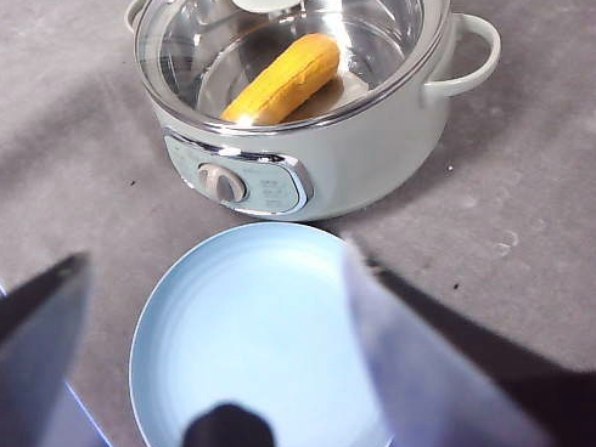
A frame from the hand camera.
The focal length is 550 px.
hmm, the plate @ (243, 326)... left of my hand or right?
right

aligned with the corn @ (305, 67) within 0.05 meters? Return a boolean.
false

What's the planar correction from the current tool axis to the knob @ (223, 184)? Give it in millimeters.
3 millimeters to the right and 90 millimeters down

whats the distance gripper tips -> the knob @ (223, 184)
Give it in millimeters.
266 millimeters

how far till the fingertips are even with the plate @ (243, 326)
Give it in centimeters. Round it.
23 centimeters

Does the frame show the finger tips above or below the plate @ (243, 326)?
above

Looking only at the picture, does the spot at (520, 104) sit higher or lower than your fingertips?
higher

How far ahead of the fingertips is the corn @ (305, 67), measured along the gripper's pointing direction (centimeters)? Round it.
33 centimeters

